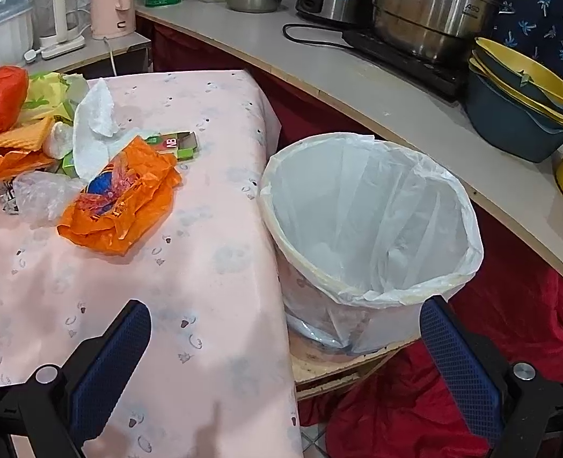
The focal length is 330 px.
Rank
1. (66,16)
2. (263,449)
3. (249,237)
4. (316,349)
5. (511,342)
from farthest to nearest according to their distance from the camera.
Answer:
(66,16) → (511,342) → (316,349) → (249,237) → (263,449)

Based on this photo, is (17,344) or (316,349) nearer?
(17,344)

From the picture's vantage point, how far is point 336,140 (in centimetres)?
42.3

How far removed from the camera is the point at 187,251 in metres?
0.300

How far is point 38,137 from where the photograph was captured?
0.279 m

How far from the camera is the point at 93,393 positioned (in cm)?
6.8

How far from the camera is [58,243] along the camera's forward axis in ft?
0.939

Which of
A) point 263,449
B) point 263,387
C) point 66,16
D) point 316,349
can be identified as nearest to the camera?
point 263,449

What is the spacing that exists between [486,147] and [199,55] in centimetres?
70.8

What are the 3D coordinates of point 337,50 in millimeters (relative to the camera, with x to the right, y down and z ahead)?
(122, -384, 640)

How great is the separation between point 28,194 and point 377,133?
0.443 m

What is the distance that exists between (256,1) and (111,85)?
0.530m

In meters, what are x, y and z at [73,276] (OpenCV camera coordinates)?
(-0.194, 0.047, 0.266)

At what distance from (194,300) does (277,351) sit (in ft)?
0.264

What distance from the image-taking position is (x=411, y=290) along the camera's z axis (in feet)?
0.908

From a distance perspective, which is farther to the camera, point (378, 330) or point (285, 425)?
point (378, 330)

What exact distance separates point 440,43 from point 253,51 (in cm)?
37.3

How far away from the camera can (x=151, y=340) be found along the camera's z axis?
0.240 meters

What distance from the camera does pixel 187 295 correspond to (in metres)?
0.271

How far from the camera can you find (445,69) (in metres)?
0.548

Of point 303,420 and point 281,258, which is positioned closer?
point 281,258

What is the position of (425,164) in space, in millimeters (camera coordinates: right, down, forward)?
(187, -82, 398)

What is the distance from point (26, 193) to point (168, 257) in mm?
163
